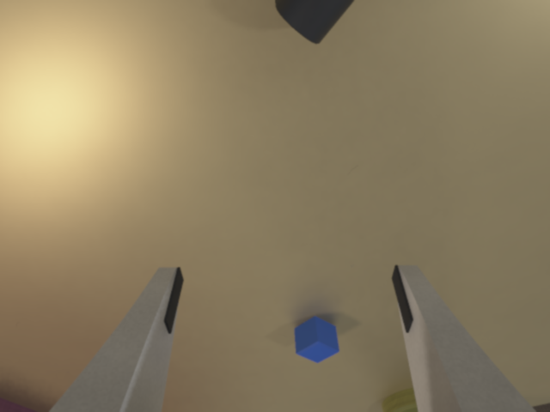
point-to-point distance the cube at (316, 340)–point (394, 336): 93 mm
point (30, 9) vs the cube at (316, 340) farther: The cube at (316, 340)
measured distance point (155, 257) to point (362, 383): 288 mm
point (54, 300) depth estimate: 325 mm
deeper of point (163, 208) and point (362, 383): Point (362, 383)
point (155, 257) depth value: 291 mm
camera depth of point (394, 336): 375 mm
